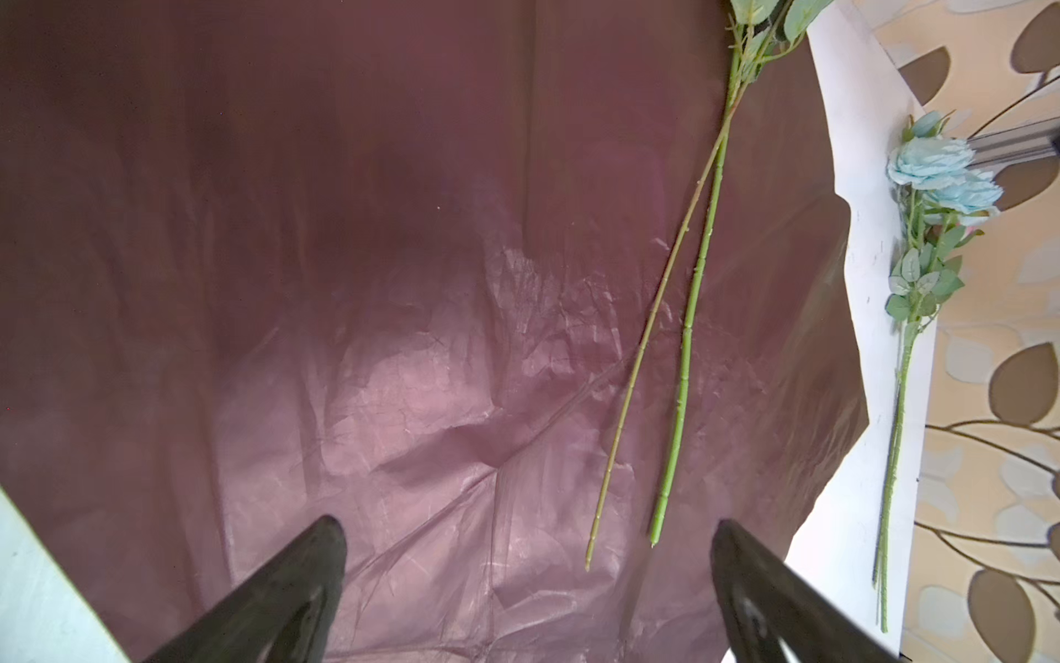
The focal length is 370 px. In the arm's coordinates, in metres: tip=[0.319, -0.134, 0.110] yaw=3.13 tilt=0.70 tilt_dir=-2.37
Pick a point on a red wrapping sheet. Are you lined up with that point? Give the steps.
Red wrapping sheet: pixel (340, 212)
Where the gripper would land, going straight down: (419, 444)
Gap right in the image ≈ -0.034 m
Gap up in the image ≈ 0.099 m
Image right, in the arm's axes = (cos(yaw), sin(yaw)) = (cos(3.13), sin(3.13)) = (-1.000, 0.012)
Image up, in the arm's axes = (-sin(yaw), cos(yaw)) = (-0.012, -1.000)
Move = gap right × image right + gap up × image up = -0.034 × (-1.000, 0.012) + 0.099 × (-0.012, -1.000) = (0.033, -0.099) m
Target = tip + move = (0.319, -0.134) + (0.033, -0.099) = (0.352, -0.233) m
Length of the move = √(0.033² + (-0.099)²) = 0.104 m
Lined up (within 0.02 m)? 0.104 ≥ 0.02, so no
